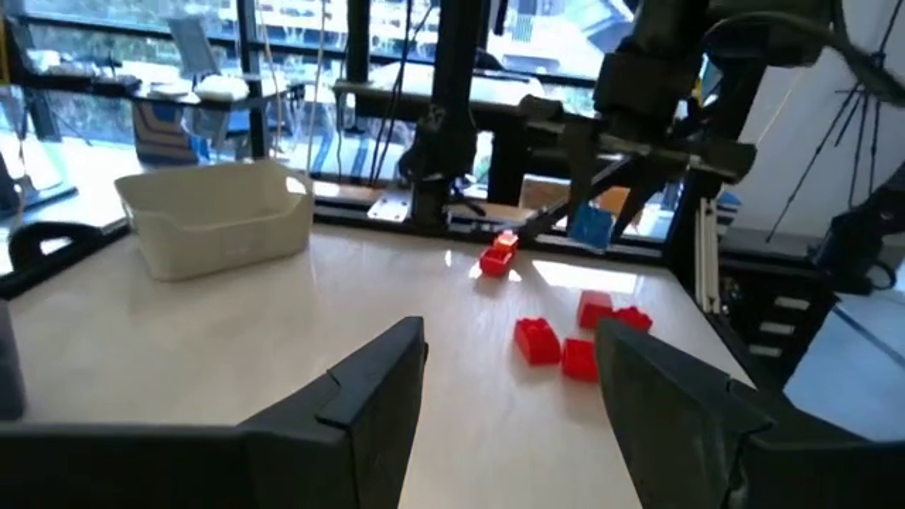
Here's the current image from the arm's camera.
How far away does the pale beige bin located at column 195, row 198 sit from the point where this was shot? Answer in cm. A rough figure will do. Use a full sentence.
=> The estimated depth of the pale beige bin located at column 195, row 198 from the camera is 57 centimetres.
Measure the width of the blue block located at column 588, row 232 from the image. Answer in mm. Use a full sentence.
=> The true width of the blue block located at column 588, row 232 is 28 millimetres.
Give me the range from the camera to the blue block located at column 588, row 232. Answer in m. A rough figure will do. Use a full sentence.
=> The camera is separated from the blue block located at column 588, row 232 by 0.36 metres.
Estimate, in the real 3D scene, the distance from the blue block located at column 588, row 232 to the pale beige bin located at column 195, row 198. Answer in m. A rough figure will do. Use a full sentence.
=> The distance of the blue block located at column 588, row 232 from the pale beige bin located at column 195, row 198 is about 0.48 metres.
